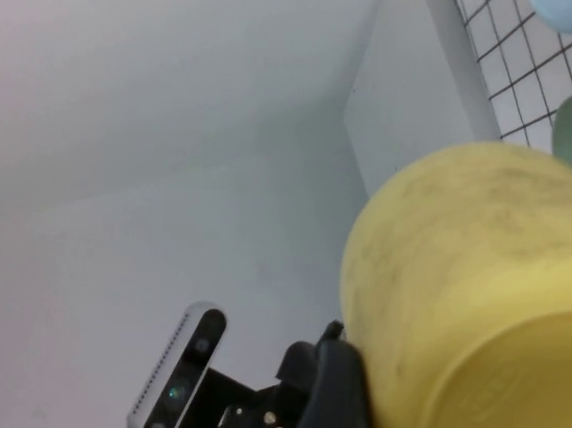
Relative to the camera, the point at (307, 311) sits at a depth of 4.1ft.
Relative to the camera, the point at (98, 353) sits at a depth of 3.8ft.
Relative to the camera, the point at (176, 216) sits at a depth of 4.0ft.
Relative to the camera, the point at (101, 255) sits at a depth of 3.9ft.
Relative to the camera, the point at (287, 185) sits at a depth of 4.2ft.
